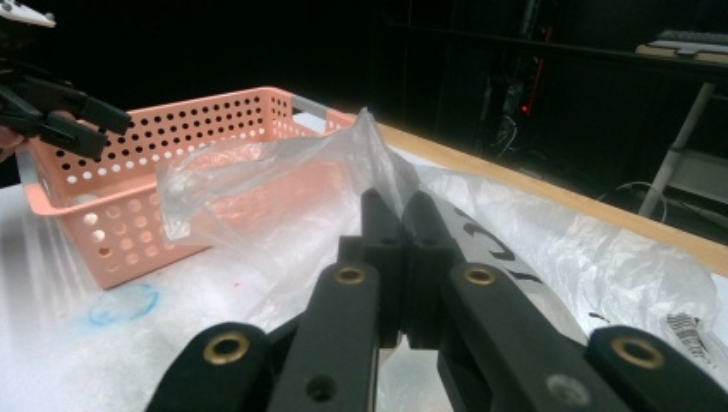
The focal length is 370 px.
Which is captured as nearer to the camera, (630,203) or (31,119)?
(31,119)

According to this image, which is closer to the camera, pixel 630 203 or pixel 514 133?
pixel 630 203

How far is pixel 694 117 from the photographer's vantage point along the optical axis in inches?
49.64

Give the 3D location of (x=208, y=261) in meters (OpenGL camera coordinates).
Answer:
(-0.139, -0.051, -0.336)

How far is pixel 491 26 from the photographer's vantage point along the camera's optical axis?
169.4 cm

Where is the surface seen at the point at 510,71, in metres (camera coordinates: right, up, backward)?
(0.750, 0.684, -1.890)

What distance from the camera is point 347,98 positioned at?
1443 millimetres

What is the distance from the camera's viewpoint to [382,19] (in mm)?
1377

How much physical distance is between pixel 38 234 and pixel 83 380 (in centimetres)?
21.4

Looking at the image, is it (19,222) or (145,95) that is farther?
(145,95)

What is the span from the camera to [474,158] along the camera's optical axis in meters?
0.578

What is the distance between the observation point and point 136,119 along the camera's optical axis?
0.448 m

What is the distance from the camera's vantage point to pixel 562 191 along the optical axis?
0.492 m

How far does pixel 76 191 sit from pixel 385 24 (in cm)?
123.4

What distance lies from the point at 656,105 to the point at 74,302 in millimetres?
1771

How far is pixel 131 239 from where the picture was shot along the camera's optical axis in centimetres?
29.9

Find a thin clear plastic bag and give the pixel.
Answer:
(284, 184)

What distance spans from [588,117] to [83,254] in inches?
73.57
